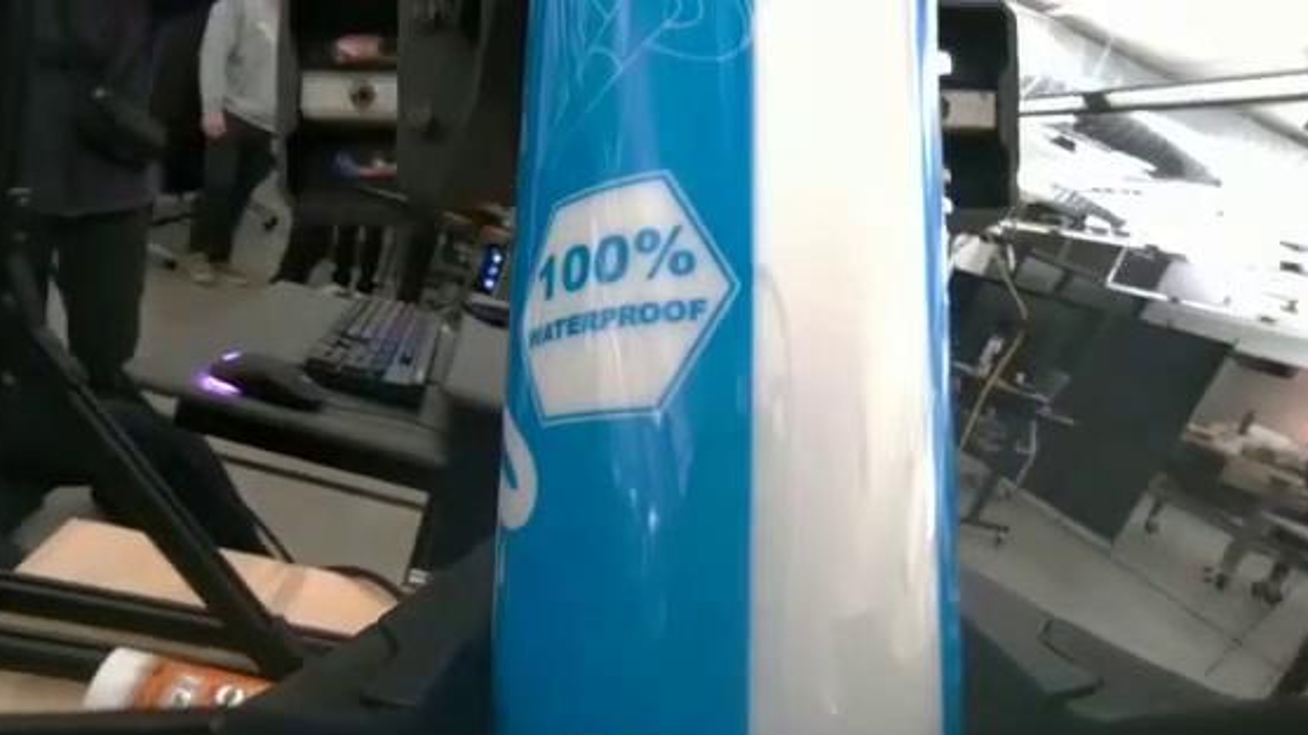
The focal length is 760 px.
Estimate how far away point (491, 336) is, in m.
1.067
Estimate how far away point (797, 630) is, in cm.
6.3
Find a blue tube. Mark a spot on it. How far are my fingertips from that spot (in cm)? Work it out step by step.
Where the fingertips would meet: pixel (689, 554), depth: about 10.9 cm
Blue tube: pixel (724, 635), depth: about 6.3 cm
Ahead = object depth - fingertip depth = 6.3 - 10.9 = -4.6 cm
Right of the fingertips: about -0.2 cm
Down from the fingertips: about -0.1 cm
Straight-line distance = sqrt(ahead^2 + right^2 + down^2) = sqrt((-4.6)^2 + (-0.2)^2 + (-0.1)^2) = 4.6 cm
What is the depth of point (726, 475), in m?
0.065
